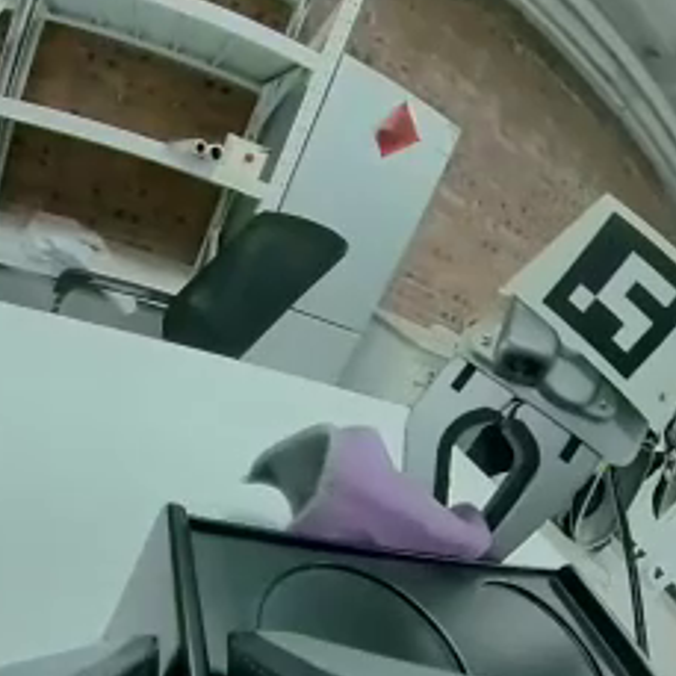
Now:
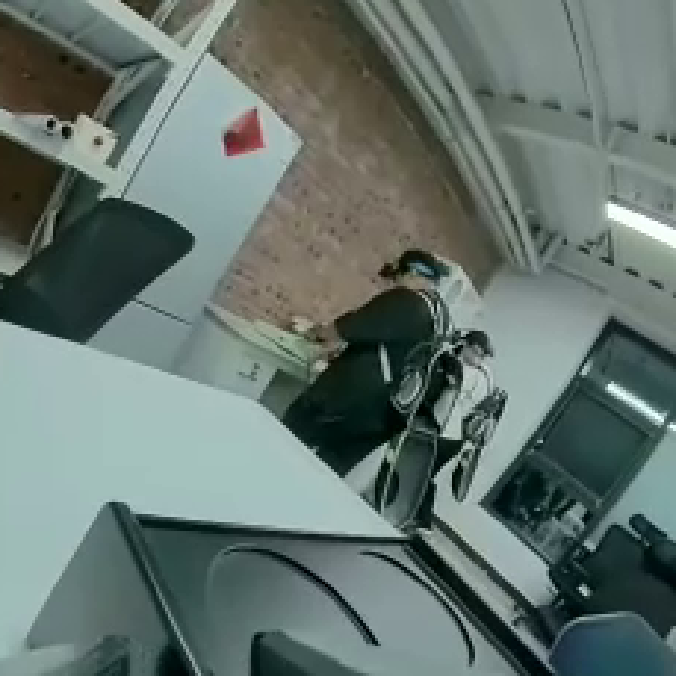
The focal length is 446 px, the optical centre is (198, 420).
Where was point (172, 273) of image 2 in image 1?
[329, 280]
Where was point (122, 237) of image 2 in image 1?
[277, 249]
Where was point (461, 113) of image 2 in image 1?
[629, 79]
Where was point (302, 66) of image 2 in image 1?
[450, 52]
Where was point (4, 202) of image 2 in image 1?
[169, 226]
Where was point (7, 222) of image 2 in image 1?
[174, 245]
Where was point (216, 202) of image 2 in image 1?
[376, 204]
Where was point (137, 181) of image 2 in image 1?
[291, 192]
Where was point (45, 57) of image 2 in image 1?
[191, 84]
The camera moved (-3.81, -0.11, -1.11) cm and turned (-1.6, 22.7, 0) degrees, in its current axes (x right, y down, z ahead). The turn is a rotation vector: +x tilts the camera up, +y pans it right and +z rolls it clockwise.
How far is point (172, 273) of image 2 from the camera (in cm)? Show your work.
In image 1: (329, 280)
Lens distortion: too large to triangulate
Depth by eye ≈ 169.1 cm
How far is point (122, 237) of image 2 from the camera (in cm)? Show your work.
In image 1: (277, 249)
Lens distortion: too large to triangulate
Depth by eye ≈ 100.0 cm
